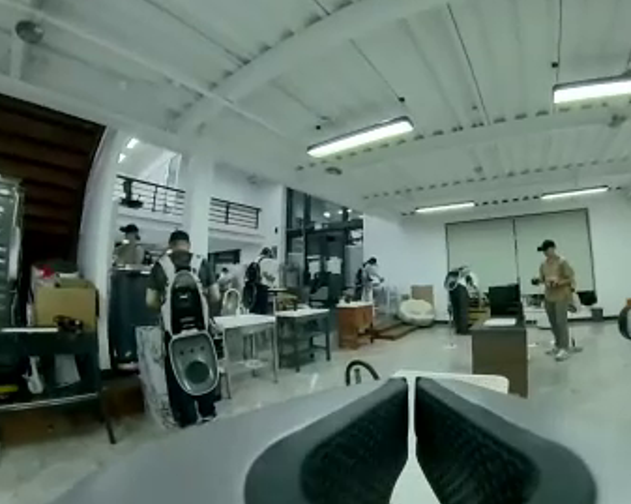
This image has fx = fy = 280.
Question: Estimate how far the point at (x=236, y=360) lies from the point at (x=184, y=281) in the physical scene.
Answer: 1.68 m

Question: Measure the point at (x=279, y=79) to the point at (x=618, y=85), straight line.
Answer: Somewhere around 2.77 m.

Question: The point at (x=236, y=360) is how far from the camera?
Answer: Somewhere near 3.47 m.

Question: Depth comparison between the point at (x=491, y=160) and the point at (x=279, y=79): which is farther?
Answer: That's the point at (x=491, y=160).

